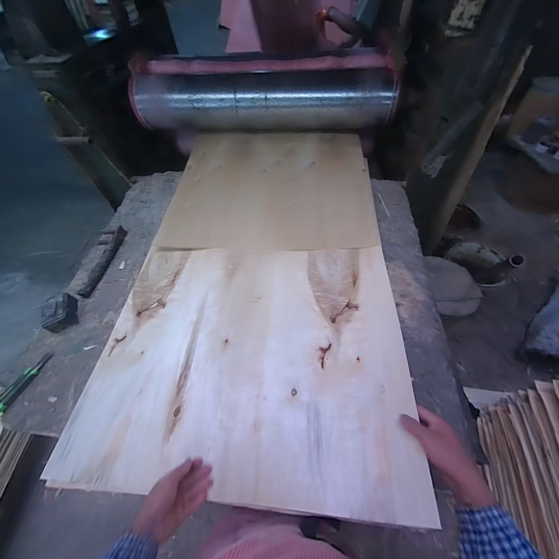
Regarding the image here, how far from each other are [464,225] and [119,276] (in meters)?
1.859

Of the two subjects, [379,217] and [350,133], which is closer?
[379,217]

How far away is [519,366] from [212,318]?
1.684 metres

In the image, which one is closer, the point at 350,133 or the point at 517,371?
the point at 350,133

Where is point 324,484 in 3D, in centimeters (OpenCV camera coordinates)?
(8.8, 40.7, 49.7)

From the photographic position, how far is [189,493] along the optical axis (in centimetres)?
51.3

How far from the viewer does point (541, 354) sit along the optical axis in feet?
4.324

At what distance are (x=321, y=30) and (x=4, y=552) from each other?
10.735 feet

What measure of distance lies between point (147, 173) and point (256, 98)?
679 mm

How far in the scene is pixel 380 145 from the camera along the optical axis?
1.324m

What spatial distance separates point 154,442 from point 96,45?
1.467 meters

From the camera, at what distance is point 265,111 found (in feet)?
3.556

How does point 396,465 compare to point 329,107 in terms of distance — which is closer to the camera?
point 396,465

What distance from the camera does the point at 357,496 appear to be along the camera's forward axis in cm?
46.7

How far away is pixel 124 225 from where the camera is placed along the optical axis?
1061 millimetres

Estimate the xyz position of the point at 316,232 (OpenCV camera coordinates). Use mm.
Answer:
(133, -169, 906)

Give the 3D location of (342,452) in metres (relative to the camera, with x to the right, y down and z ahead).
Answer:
(0.131, 0.359, 0.520)

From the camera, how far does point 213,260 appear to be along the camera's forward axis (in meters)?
0.870

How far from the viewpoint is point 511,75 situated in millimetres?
738

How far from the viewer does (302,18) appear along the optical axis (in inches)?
70.59

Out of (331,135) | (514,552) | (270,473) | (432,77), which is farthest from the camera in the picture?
(331,135)

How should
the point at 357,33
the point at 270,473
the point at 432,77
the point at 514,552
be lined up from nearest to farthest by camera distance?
the point at 514,552
the point at 270,473
the point at 432,77
the point at 357,33

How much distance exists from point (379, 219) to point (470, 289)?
2.017 feet
